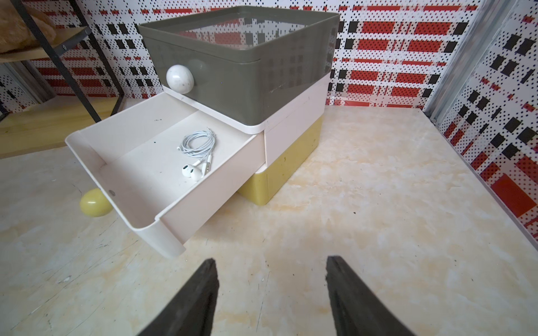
In the robot's view, is the white knob located at (x=180, y=78) narrower than 5 centimetres? Yes
For the yellow knob located at (x=96, y=205) to end up at the white knob located at (x=180, y=78), does it shift right or left? Right
which way does the white knob located at (x=180, y=78) move in the image to get to the yellow knob located at (x=96, y=205), up or down? Down
